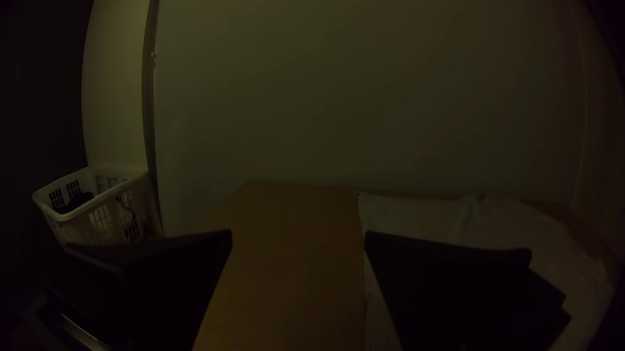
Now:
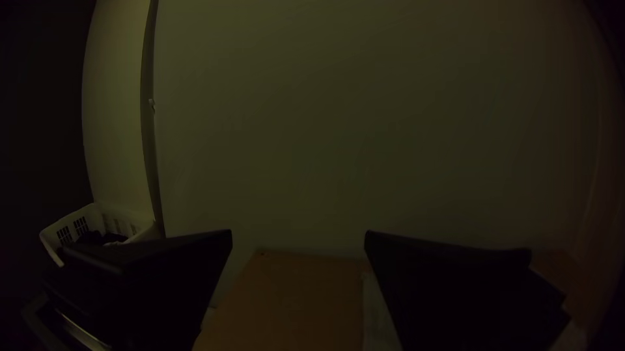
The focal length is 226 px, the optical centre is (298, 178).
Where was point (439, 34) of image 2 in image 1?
out of view
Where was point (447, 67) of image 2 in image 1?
[420, 10]
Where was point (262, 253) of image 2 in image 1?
[252, 182]
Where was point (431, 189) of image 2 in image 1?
[416, 115]
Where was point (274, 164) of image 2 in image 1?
[265, 92]
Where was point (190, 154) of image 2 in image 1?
[187, 93]
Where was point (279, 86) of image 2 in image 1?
[271, 26]
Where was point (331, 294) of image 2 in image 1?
[323, 209]
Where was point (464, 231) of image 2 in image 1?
[455, 163]
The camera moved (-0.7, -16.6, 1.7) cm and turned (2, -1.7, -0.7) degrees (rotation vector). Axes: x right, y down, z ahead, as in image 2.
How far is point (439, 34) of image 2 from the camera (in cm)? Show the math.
Same point in image 1: out of view, so can't triangulate
Estimated depth ≈ 36.0 cm
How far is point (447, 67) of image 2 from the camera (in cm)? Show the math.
Same point in image 1: (420, 10)
Lens distortion: too large to triangulate
Estimated depth ≈ 38.4 cm
